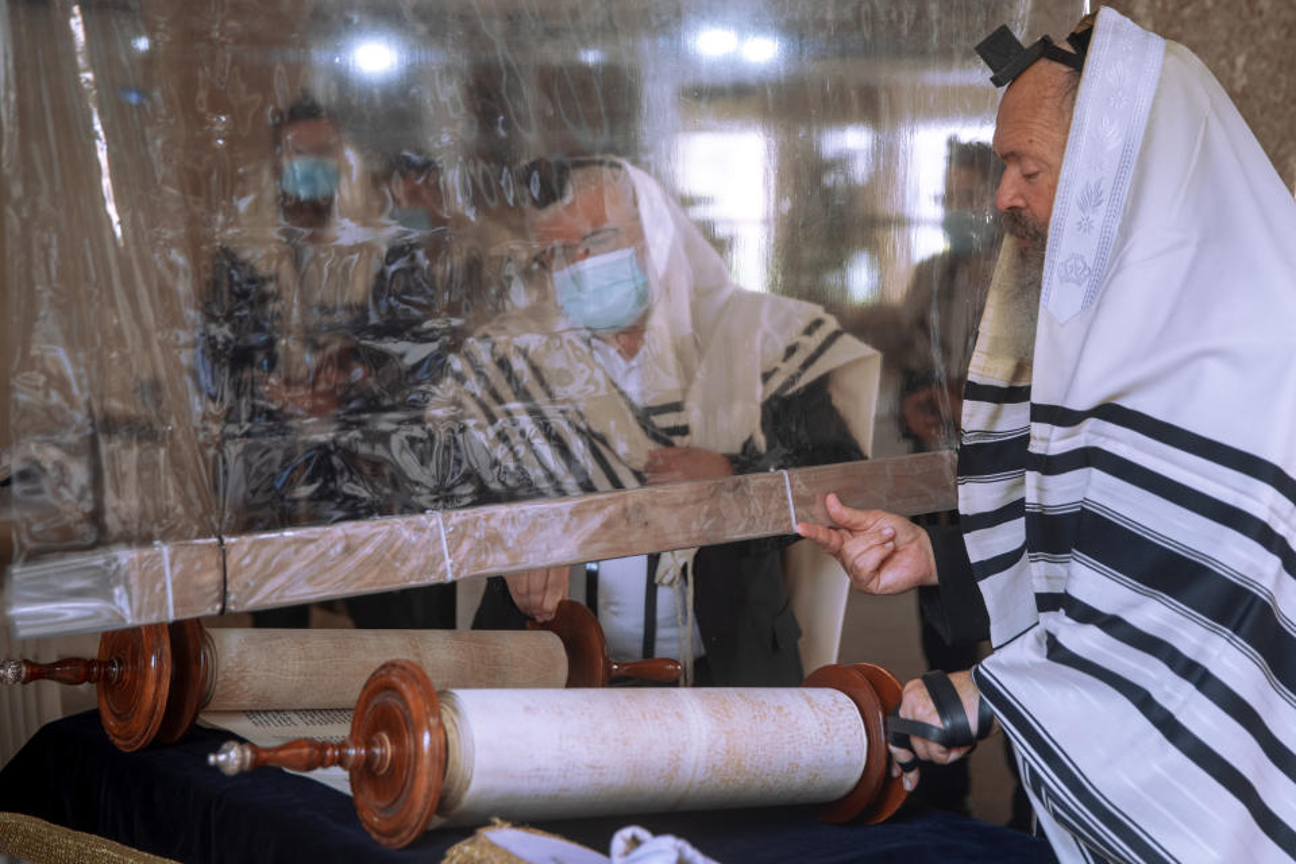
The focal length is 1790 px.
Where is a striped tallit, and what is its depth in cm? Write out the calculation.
Location: (675, 367)
Edges: (465, 416), (837, 327)
Size in the image = √((837 − 465)² + (416 − 327)²) = 382 px
Actual size ≈ 56.9 cm
Depth = focal length × actual size / size in the image = 1790 × 56.9 / 382 = 266.6 cm
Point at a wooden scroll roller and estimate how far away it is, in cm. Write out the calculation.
Location: (602, 752)
Edges: (208, 758), (883, 741)
Size in the image = √((883 − 208)² + (758 − 741)²) = 675 px
Actual size ≈ 85.5 cm
Depth = focal length × actual size / size in the image = 1790 × 85.5 / 675 = 226.7 cm
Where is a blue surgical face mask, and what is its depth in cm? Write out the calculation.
Location: (604, 290)
Edges: (558, 296), (647, 285)
Size in the image = √((647 − 558)² + (296 − 285)²) = 90 px
Actual size ≈ 13.0 cm
Depth = focal length × actual size / size in the image = 1790 × 13.0 / 90 = 258.6 cm
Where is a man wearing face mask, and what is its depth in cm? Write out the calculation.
Location: (660, 413)
Edges: (591, 158), (729, 685)
Size in the image = √((729 − 591)² + (685 − 158)²) = 545 px
Actual size ≈ 81.7 cm
Depth = focal length × actual size / size in the image = 1790 × 81.7 / 545 = 268.3 cm
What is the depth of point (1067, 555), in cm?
243.0
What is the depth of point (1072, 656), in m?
2.33
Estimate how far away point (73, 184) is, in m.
2.17
